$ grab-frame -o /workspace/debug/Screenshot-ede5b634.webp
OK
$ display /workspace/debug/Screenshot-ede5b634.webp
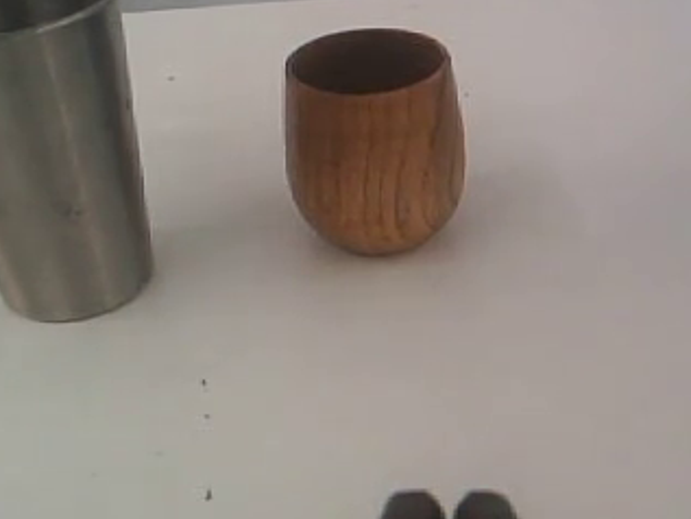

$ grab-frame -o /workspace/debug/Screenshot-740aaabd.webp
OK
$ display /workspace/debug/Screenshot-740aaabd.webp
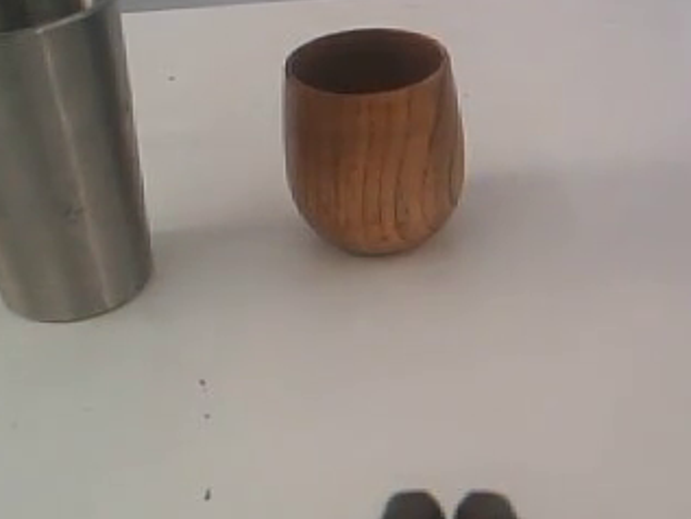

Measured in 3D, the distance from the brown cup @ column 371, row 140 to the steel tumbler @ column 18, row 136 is 0.13 m.
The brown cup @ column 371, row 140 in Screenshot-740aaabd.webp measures 0.08 m across.
